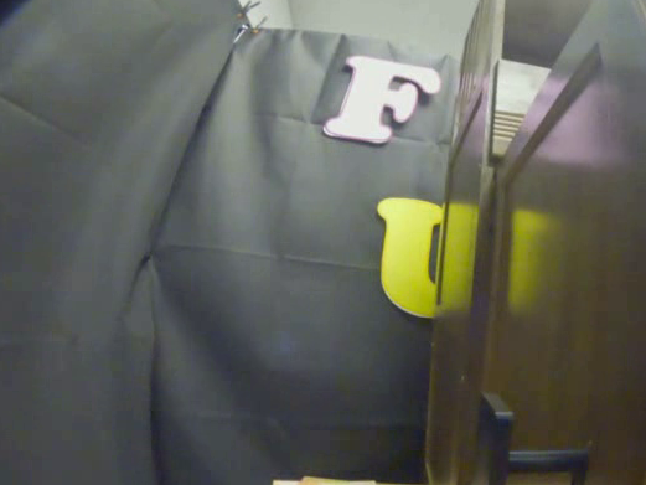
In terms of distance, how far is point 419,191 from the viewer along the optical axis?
97.7 cm

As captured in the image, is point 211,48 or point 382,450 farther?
point 211,48

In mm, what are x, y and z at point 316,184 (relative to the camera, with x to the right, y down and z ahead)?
(-21, -160, 968)

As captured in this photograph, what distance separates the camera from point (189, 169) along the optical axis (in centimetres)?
93.7

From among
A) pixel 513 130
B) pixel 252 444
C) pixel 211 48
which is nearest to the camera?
pixel 513 130

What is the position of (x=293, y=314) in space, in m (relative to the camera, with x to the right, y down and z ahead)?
(-0.070, 0.176, 0.872)

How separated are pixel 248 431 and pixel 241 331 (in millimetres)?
250

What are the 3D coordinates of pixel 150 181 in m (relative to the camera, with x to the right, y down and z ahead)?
(-0.391, -0.161, 0.814)

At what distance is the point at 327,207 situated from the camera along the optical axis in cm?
95.1

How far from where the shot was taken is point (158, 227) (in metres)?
0.872

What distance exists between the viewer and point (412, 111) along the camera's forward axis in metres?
1.034

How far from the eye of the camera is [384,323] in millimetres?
872

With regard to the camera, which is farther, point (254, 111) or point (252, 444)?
point (254, 111)

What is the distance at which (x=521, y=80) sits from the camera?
0.386m

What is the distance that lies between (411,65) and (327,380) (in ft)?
3.319

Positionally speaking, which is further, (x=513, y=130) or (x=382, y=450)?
(x=382, y=450)

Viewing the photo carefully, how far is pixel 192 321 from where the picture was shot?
84.1cm

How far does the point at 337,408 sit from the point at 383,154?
0.708 meters

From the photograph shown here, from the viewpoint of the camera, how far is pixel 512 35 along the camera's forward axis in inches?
29.68

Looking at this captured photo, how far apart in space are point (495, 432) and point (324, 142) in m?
0.984

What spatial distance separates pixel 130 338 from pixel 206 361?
0.192 meters

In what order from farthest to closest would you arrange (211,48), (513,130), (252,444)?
1. (211,48)
2. (252,444)
3. (513,130)

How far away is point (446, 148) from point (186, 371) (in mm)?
893
